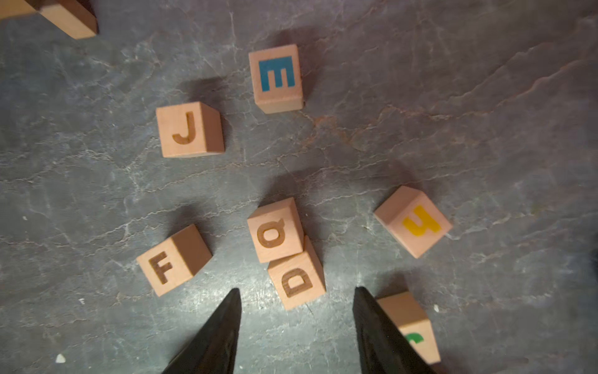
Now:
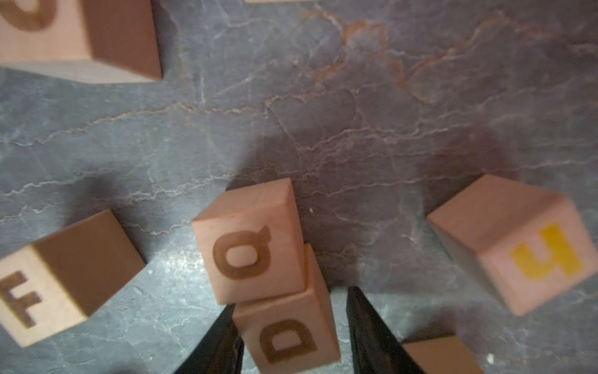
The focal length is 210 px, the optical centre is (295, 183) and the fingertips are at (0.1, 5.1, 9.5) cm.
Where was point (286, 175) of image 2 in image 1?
[290, 196]
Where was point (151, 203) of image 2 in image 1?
[217, 218]
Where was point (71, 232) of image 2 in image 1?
[184, 231]
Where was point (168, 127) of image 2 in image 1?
[227, 175]
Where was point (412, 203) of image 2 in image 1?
[364, 206]
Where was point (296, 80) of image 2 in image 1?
[292, 146]
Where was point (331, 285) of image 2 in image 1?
[323, 261]
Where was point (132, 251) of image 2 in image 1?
[205, 248]
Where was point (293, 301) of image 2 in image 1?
[297, 258]
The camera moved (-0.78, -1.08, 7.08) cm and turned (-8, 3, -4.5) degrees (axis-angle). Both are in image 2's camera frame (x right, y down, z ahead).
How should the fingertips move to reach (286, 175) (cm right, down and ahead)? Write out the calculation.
Same point in image 1: (290, 196)
Lens distortion: small
Without the rotation = (290, 196) rotated by (8, -3, 4.5) degrees = (279, 166)
Disparity in y = 166 - 175 = -9 px, too small to triangulate
Depth by eye: about 8.9 cm
Right of the camera = (x - centre x) * depth / focal length = (286 - 295) * 8.9 / 210 = -0.4 cm
Down from the camera = (y - centre y) * depth / focal length = (175 - 183) * 8.9 / 210 = -0.3 cm
From the fingertips = (right, down, depth) - fingertips = (-0.4, -0.3, 8.9) - (0.1, 5.1, 9.5) = (-0.5, -5.4, -0.6) cm
Would the fingertips close on that exact spot? no
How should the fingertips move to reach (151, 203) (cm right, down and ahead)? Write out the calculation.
Same point in image 1: (217, 218)
Lens distortion: small
Without the rotation = (217, 218) rotated by (8, -3, 4.5) degrees = (204, 182)
Disparity in x = 204 - 151 = 53 px
Pixels from centre = 204 - 295 = -91 px
Depth = (focal length * move right - pixels from centre * move ahead) / disparity = (210 * (-0.78) - (-91) * 7.08) / 53 = (-163.8 - (-644.28)) / 53 = 480.48 / 53 = 9.1 cm
Right of the camera = (x - centre x) * depth / focal length = (151 - 295) * 9.1 / 210 = -6.2 cm
Down from the camera = (y - centre y) * depth / focal length = (203 - 183) * 9.1 / 210 = 0.9 cm
From the fingertips = (right, down, depth) - fingertips = (-6.2, 0.9, 9.1) - (0.1, 5.1, 9.5) = (-6.3, -4.2, -0.4) cm
Would the fingertips close on that exact spot? no
